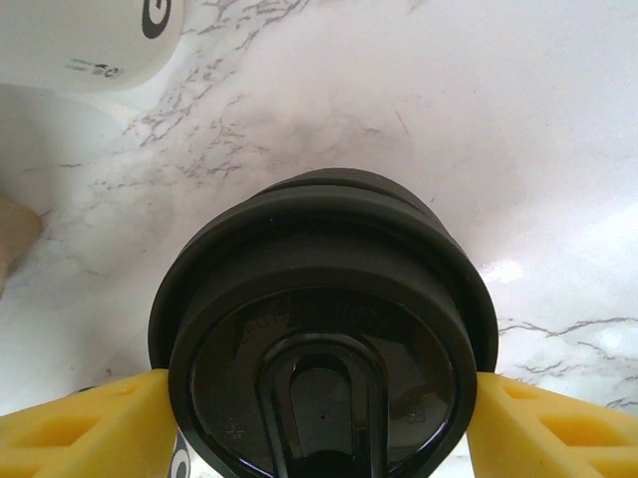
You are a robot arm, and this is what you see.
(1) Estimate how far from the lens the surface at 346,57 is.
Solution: 14.1cm
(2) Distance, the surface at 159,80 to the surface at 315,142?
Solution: 6.4cm
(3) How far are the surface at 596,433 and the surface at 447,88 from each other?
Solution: 11.3cm
